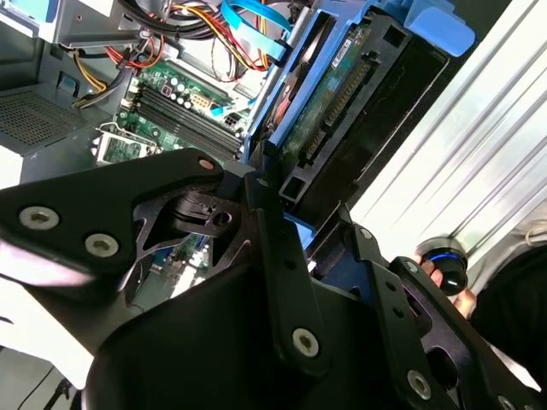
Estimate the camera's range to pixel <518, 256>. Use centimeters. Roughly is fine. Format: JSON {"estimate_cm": 65}
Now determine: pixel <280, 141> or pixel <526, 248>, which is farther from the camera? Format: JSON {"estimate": "pixel <526, 248>"}
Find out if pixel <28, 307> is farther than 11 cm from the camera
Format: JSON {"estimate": false}
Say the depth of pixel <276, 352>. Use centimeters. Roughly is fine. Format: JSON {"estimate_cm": 6}
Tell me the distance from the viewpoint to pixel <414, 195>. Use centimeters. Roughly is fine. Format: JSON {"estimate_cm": 44}
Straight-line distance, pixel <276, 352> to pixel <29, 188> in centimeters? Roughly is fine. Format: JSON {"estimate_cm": 6}
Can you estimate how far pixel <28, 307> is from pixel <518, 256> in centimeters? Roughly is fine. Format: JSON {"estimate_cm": 80}
